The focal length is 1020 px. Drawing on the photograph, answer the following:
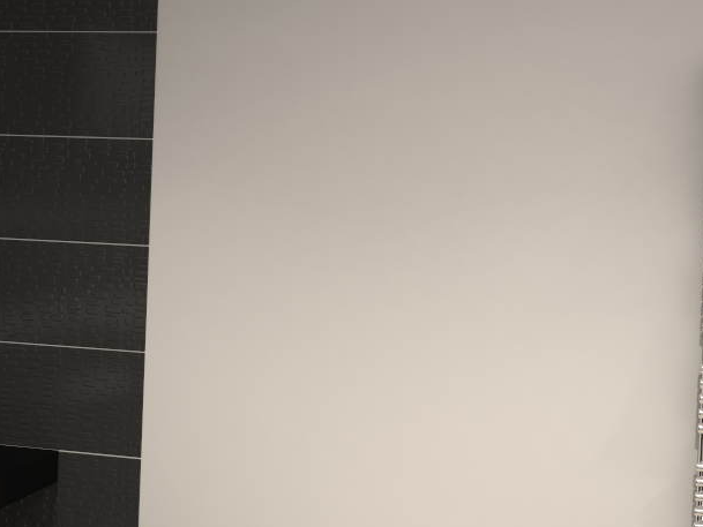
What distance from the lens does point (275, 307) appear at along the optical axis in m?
2.63

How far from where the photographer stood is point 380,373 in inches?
101

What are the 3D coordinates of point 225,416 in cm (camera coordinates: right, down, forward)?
(-32, 40, 268)

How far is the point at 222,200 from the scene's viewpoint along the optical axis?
2.65 metres

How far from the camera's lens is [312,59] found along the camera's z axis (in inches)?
101

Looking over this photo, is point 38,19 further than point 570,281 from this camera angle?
Yes

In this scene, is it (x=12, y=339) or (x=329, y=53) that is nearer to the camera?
(x=329, y=53)

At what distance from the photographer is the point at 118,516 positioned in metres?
2.76

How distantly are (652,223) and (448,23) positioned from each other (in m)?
0.69

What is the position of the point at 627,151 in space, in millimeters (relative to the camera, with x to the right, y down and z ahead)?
(655, -266, 2398)

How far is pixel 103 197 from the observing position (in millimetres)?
2729

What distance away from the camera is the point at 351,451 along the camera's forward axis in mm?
2598

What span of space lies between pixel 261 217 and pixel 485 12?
76 cm

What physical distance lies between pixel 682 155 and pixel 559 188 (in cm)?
30

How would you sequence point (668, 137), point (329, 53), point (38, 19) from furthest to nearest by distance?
point (38, 19) > point (329, 53) > point (668, 137)

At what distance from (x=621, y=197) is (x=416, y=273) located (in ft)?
1.74

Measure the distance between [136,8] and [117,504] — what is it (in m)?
1.31

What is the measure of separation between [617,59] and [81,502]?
1.80m

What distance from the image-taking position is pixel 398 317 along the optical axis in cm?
255

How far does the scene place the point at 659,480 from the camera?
2.41 metres

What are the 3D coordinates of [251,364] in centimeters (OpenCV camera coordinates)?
(-26, 26, 265)

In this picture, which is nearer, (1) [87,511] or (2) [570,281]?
(2) [570,281]

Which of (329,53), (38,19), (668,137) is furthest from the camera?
(38,19)
